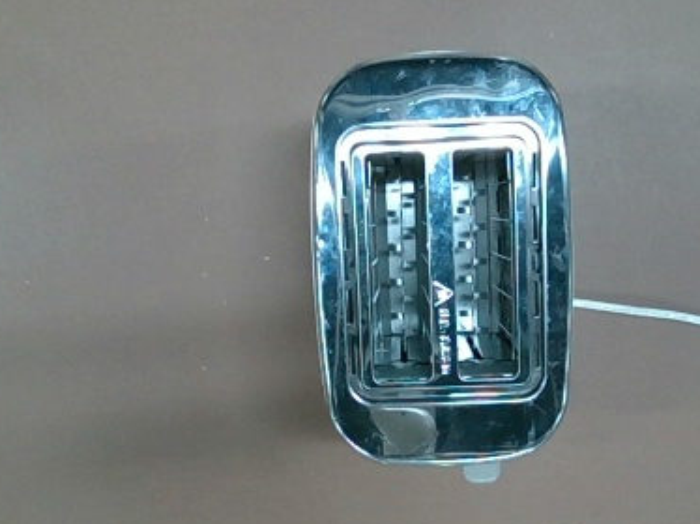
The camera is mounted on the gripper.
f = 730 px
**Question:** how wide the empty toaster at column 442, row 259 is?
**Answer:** Maybe 156 millimeters.

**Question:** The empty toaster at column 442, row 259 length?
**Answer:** Approximately 247 millimeters.

